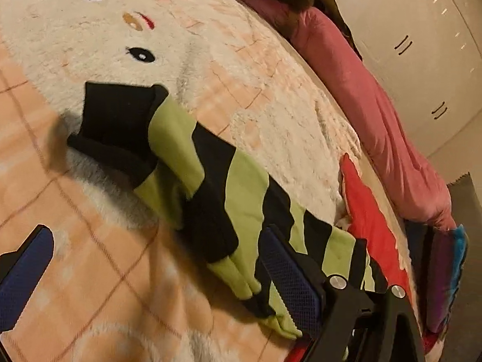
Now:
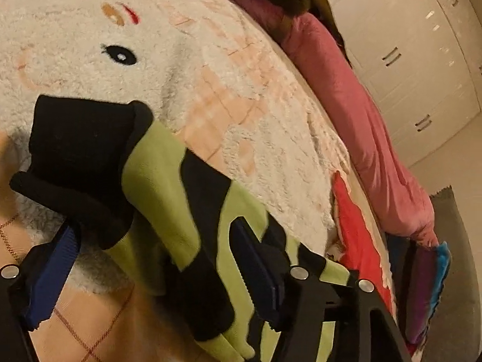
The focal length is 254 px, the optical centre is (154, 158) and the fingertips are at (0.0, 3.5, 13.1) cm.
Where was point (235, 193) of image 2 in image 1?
[240, 158]
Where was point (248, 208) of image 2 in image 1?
[252, 170]
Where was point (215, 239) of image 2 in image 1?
[223, 189]
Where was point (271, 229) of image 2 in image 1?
[274, 190]
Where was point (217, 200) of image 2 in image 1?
[224, 161]
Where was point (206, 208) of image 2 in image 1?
[215, 166]
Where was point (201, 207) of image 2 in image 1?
[210, 164]
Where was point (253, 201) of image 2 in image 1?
[256, 165]
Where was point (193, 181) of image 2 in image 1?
[203, 146]
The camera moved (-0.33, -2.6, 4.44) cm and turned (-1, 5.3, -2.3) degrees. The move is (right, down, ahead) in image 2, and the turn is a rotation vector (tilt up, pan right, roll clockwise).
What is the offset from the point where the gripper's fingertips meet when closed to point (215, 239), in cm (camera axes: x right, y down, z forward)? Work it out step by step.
Match in image 1: (223, 189)
Lens distortion: small
Corrected for the turn = (223, 189) rotated by (1, -5.3, 2.3) degrees = (197, 186)
Shift in y = 186 - 239 = -53 px
Pixels from centre = 186 - 158 = 28 px
Depth = (focal length * move down - pixels from centre * move ahead) / shift = (254 * (-2.6) - 28 * 4.44) / (-53) = (-660.4 - 124.32) / (-53) = -784.72 / (-53) = 14.8 cm
Right of the camera ≈ 3.7 cm
Down from the camera ≈ 5.0 cm
Offset = (right, down, depth) - fingertips = (3.7, 5.0, 14.8) - (0.0, 3.5, 13.1) = (3.7, 1.5, 1.7) cm
Is that point where the fingertips would close? no
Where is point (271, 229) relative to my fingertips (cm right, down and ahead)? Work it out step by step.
Match in image 1: (274, 190)
Lens distortion: too large to triangulate
Depth ≈ 17.6 cm
Right of the camera ≈ 9.0 cm
Down from the camera ≈ 5.4 cm
Offset = (right, down, depth) - fingertips = (9.0, 5.4, 17.6) - (0.0, 3.5, 13.1) = (9.0, 1.9, 4.5) cm
Is that point where the fingertips would close? no
